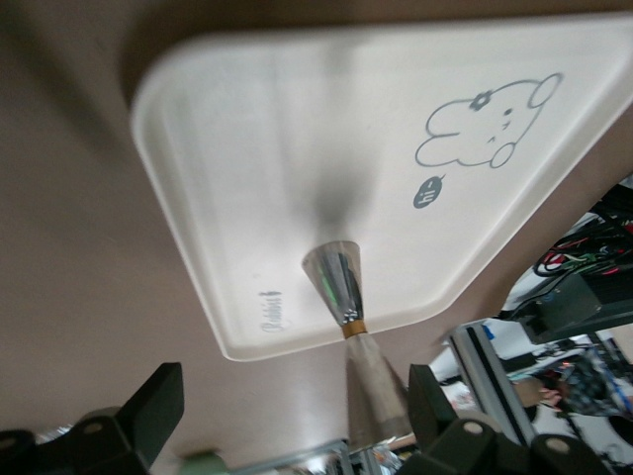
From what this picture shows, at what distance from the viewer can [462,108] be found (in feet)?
0.567

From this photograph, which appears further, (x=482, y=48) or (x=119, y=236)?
(x=119, y=236)

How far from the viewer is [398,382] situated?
18.8cm

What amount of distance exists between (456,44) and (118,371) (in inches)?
14.06

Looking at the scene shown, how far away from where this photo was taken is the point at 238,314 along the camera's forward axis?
0.294m

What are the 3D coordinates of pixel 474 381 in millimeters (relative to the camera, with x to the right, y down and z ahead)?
(192, 174, 475)

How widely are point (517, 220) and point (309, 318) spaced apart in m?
0.186

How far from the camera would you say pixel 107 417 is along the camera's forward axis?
0.364 ft

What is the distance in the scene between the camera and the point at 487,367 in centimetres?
47.5

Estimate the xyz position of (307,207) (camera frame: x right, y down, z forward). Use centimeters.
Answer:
(-0.7, -1.8, 20.5)

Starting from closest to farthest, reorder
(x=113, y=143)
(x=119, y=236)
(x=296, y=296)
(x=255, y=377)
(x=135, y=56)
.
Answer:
(x=135, y=56) → (x=113, y=143) → (x=119, y=236) → (x=296, y=296) → (x=255, y=377)

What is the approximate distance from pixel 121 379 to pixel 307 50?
1.147 feet

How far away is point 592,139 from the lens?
20.4 cm

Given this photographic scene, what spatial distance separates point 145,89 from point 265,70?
4.0 centimetres

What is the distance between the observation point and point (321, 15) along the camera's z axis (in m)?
0.123

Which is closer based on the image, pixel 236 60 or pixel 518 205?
pixel 236 60

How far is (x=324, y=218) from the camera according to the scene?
218mm
